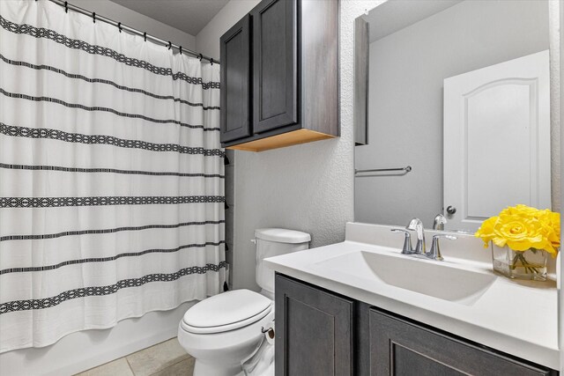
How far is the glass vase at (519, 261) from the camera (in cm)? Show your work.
Endpoints: (492, 259), (547, 267)
Real span ≈ 15.2 cm
Span in the image = √((547 - 492)² + (267 - 259)²) = 56 px
Focal length ≈ 270 px
Depth = focal length · real span / span in the image = 270 · 15.2 / 56 = 73.3 cm
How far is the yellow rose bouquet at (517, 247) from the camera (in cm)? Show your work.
Endpoints: (474, 234), (560, 234)
Real span ≈ 23.2 cm
Span in the image = 560 - 474 = 86 px
Depth = focal length · real span / span in the image = 270 · 23.2 / 86 = 72.8 cm
